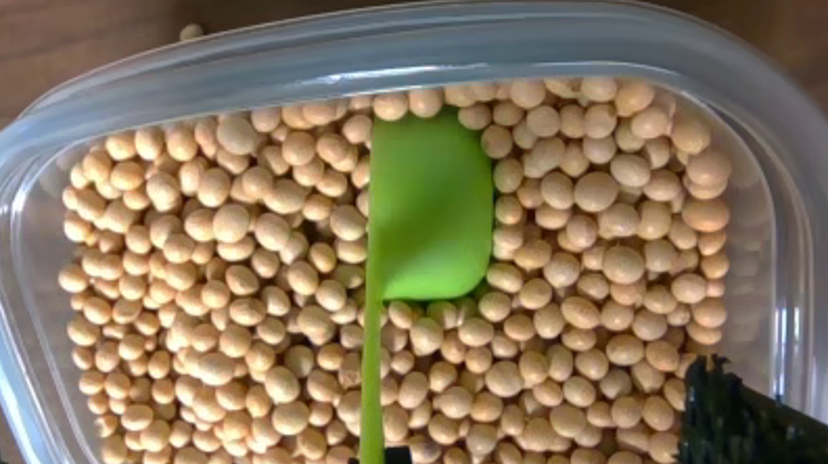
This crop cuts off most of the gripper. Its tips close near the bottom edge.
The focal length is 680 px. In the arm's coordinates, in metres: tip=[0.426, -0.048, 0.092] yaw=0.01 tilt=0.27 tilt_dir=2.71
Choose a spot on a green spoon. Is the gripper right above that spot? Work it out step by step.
Green spoon: at (433, 191)
Spot straight below the gripper: (378, 306)
Error right in the picture ≈ 0.010 m
Error up in the picture ≈ 0.026 m
Picture right, in the arm's axes = (cos(yaw), sin(yaw)) = (cos(0.01), sin(0.01)) = (1.000, 0.010)
Picture up, in the arm's axes = (-sin(yaw), cos(yaw)) = (-0.010, 1.000)
Move = error right × picture right + error up × picture up = 0.010 × (1.000, 0.010) + 0.026 × (-0.010, 1.000) = (0.010, 0.026) m
Goal = tip + move = (0.426, -0.048) + (0.010, 0.026) = (0.436, -0.022) m
Length of the move = √(0.010² + 0.026²) = 0.028 m
Lined up (within 0.02 m)? 0.028 ≥ 0.02, so no
